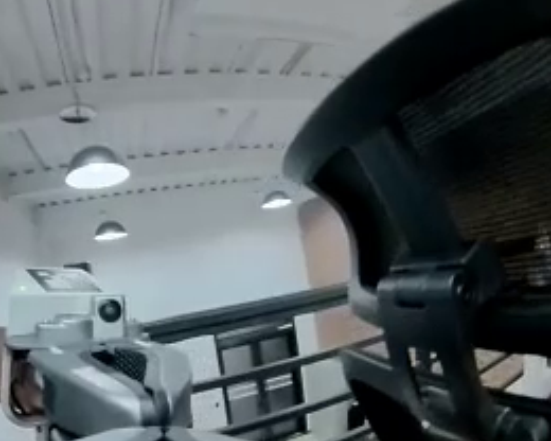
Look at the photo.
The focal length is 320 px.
The estimated depth of the spot at (9, 77) from the camera is 2.0 m.
Given the spot at (196, 60) and the spot at (134, 164), the farther one from the lens is the spot at (134, 164).
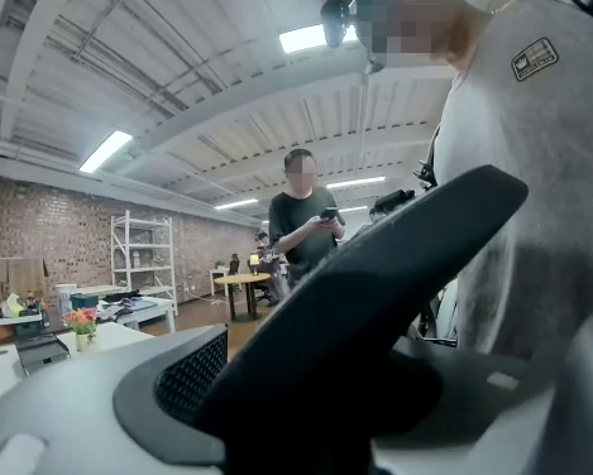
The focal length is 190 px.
The estimated depth of the spot at (197, 128) from the camera is 1.9 m.
Given the spot at (259, 221) and the spot at (330, 100), the farther one from the lens is the spot at (259, 221).
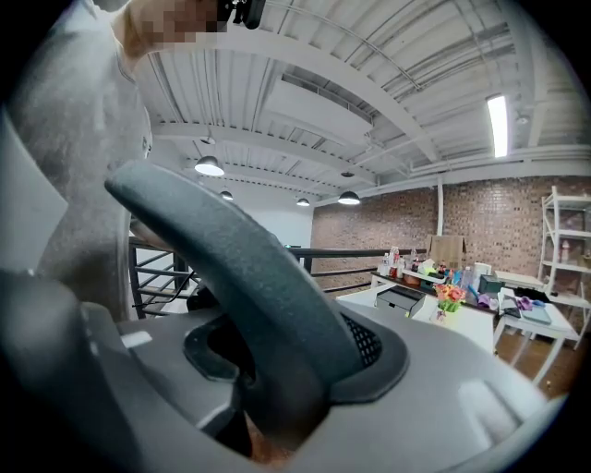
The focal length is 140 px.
The estimated depth of the spot at (177, 155) from the camera is 2.8 m.
Given the spot at (252, 123) and the spot at (184, 167), the farther one from the lens is the spot at (184, 167).
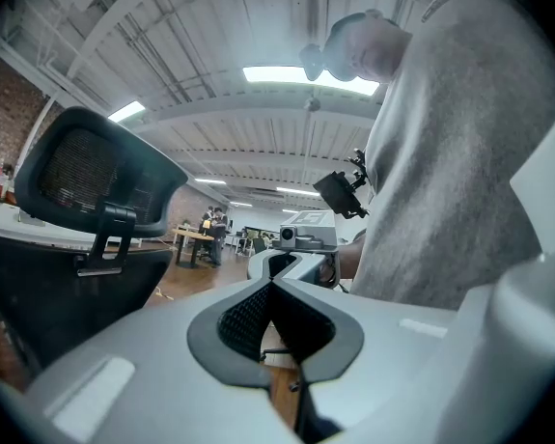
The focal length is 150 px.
The estimated depth of the spot at (338, 116) from the camera is 1.5 m.
Given the spot at (320, 97) and the spot at (292, 131), the farther one from the lens is the spot at (292, 131).
